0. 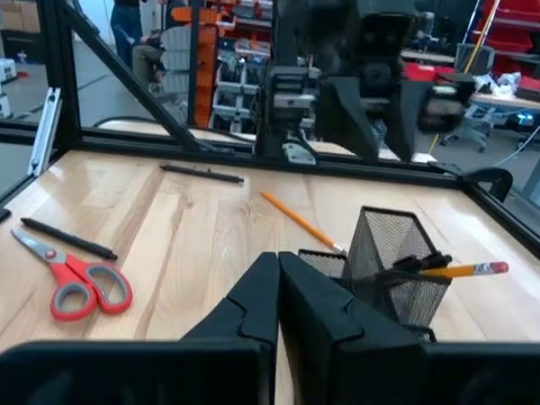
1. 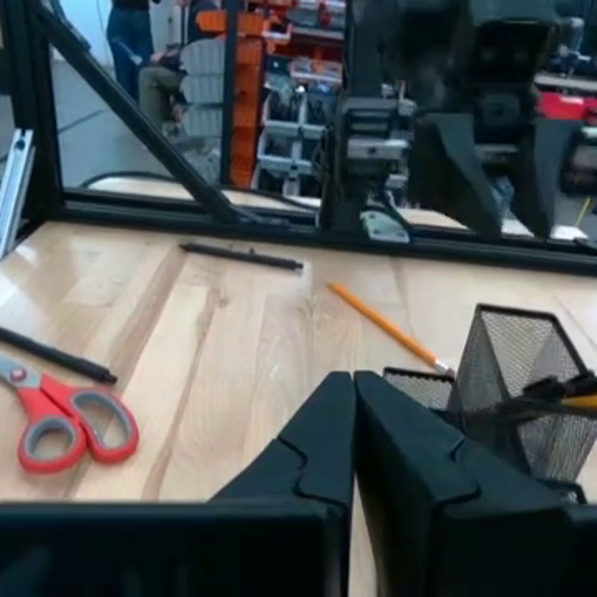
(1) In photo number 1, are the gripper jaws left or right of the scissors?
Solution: right
